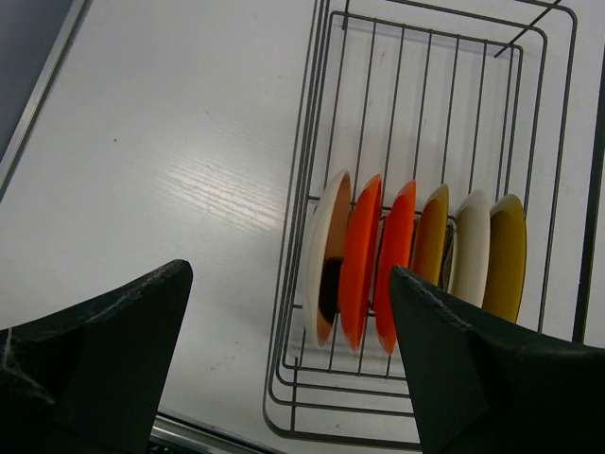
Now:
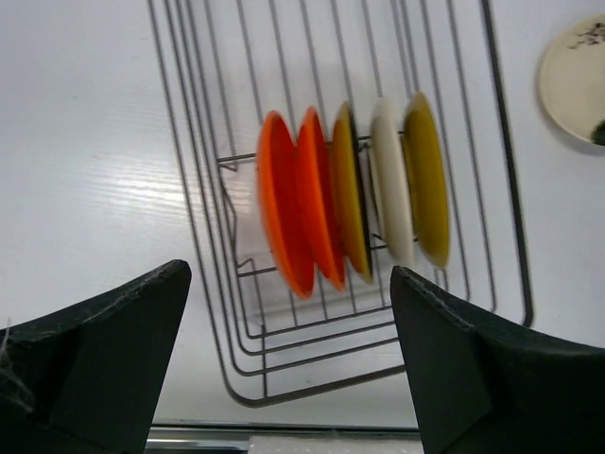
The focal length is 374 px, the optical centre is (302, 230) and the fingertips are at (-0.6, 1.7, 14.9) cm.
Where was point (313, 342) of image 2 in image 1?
[340, 391]
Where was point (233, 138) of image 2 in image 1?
[326, 182]
